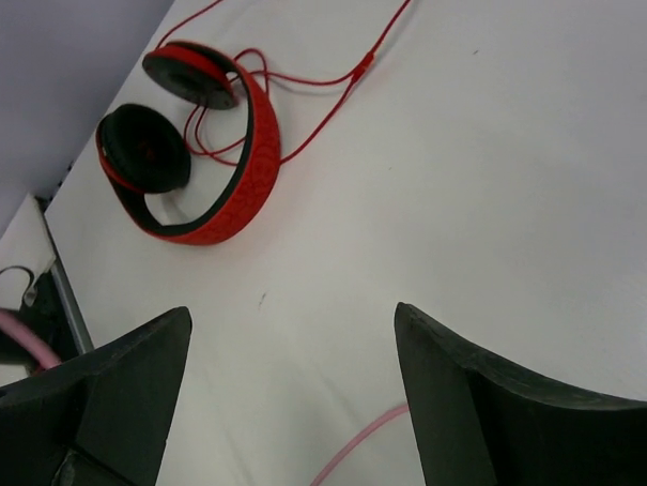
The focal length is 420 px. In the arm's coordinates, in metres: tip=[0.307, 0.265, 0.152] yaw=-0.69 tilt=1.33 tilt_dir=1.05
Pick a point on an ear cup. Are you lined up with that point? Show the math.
Ear cup: pixel (147, 152)
Spot straight below the gripper: (419, 362)
Gap right in the image: about -0.216 m
Gap up in the image: about 0.205 m
Image right, in the arm's axes = (cos(yaw), sin(yaw)) = (cos(-0.69), sin(-0.69)) = (0.771, -0.637)
Image up, in the arm's axes = (-sin(yaw), cos(yaw)) = (0.637, 0.771)
Move = gap right * image right + gap up * image up = -0.216 * (0.771, -0.637) + 0.205 * (0.637, 0.771) = (-0.036, 0.296) m
New position = tip + move = (0.307, 0.265) + (-0.036, 0.296) = (0.271, 0.561) m
Distance to move = sqrt((-0.036)^2 + 0.296^2) = 0.298 m
Lined up (within 0.02 m)? 0.298 >= 0.02, so no
